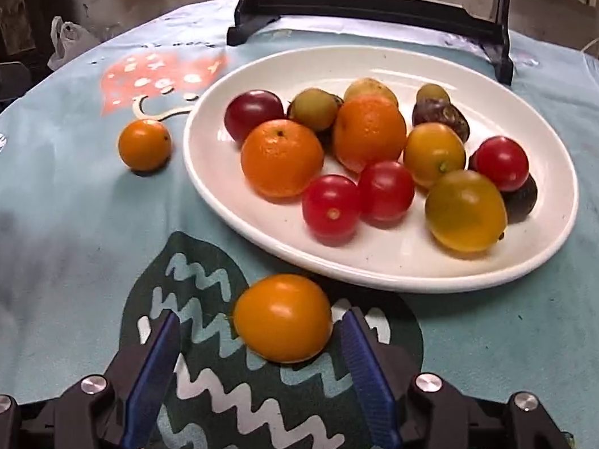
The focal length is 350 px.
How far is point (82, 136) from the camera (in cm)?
28.2
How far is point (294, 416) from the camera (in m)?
0.124
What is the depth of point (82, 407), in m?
0.064
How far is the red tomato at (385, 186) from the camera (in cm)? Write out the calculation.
Actual size ≈ 2.9 cm
Endpoints: (381, 161), (392, 221)
Size in pixels = √((392 - 381)² + (221 - 161)²) = 61 px
Distance = focal length × actual size / size in pixels = 350 × 2.9 / 61 = 16.6 cm
